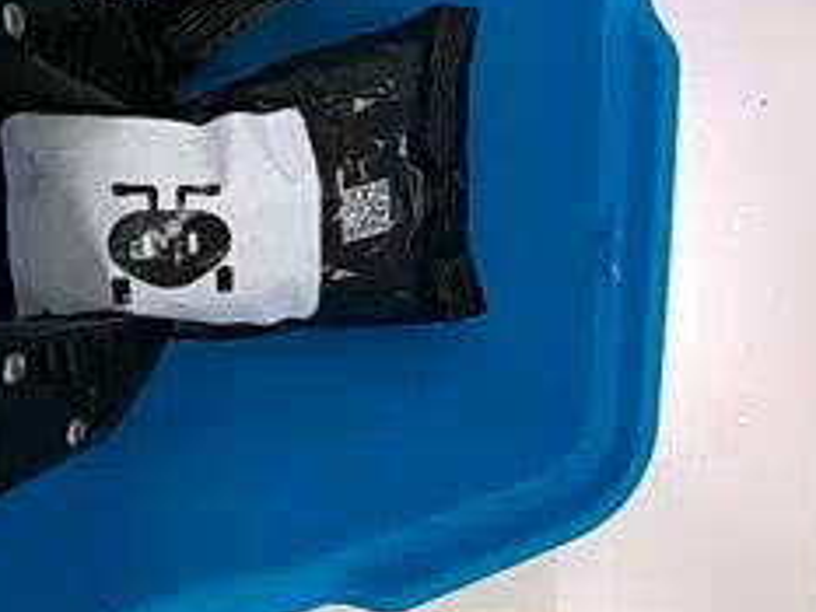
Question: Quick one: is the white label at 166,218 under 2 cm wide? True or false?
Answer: false

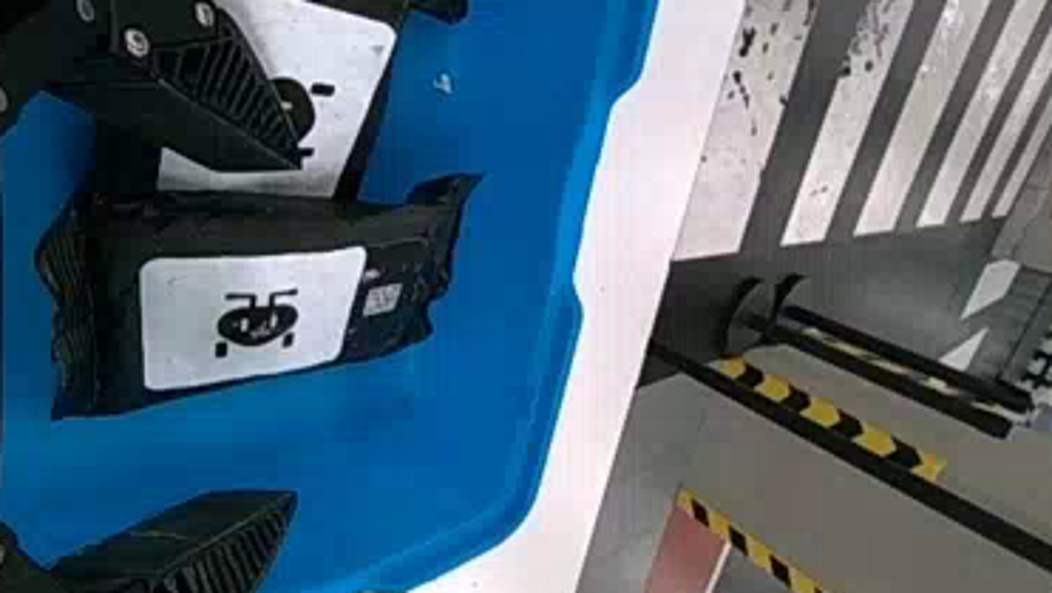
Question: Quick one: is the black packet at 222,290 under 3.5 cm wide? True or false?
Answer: false

